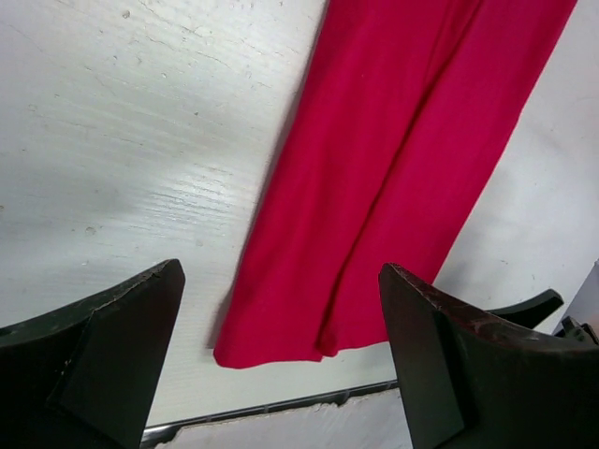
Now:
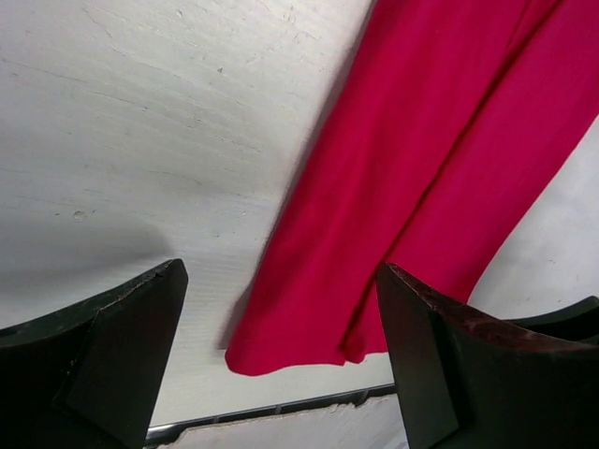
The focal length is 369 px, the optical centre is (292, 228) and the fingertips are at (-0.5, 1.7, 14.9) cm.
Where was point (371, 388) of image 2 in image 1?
[352, 389]
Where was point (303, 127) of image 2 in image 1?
[265, 154]
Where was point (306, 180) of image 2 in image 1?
[271, 196]
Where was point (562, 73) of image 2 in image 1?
[475, 99]
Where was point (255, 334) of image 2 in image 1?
[238, 330]
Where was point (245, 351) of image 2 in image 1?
[231, 346]
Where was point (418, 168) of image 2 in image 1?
[364, 184]
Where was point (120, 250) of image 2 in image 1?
[120, 259]
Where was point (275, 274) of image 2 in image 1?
[252, 276]
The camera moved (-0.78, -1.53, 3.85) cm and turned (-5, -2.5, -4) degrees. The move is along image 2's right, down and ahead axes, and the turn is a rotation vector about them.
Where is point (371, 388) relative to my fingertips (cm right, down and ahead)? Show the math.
In image 1: (352, 389)
Lens distortion: small
Corrected for the turn = (352, 389) rotated by (5, 2.5, 4) degrees = (356, 357)
Disparity in y = 357 - 388 = -31 px
Pixels from centre = 357 - 228 = 129 px
Depth = (focal length * move down - pixels from centre * move ahead) / disparity = (369 * (-1.53) - 129 * 3.85) / (-31) = (-564.57 - 496.65) / (-31) = -1061.22 / (-31) = 34.2 cm
Right of the camera ≈ 7.4 cm
Down from the camera ≈ 15.0 cm
From the fingertips = (right, down, depth) - fingertips = (7.4, 15.0, 34.2) - (-0.5, 1.7, 14.9) = (7.9, 13.3, 19.3) cm
Between the fingers? no
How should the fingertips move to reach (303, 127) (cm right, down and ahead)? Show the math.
In image 1: (265, 154)
Lens distortion: small
Corrected for the turn = (265, 154) rotated by (5, 2.5, 4) degrees = (287, 119)
Disparity in x = 287 - 303 = -16 px
Pixels from centre = 287 - 292 = -5 px
Depth = (focal length * move right - pixels from centre * move ahead) / disparity = (369 * (-0.78) - (-5) * 3.85) / (-16) = (-287.82 - (-19.25)) / (-16) = -268.57 / (-16) = 16.8 cm
Right of the camera = (x - centre x) * depth / focal length = (303 - 292) * 16.8 / 369 = 0.5 cm
Down from the camera = (y - centre y) * depth / focal length = (127 - 228) * 16.8 / 369 = -4.6 cm
From the fingertips = (right, down, depth) - fingertips = (0.5, -4.6, 16.8) - (-0.5, 1.7, 14.9) = (1.0, -6.3, 1.9) cm
Between the fingers? no
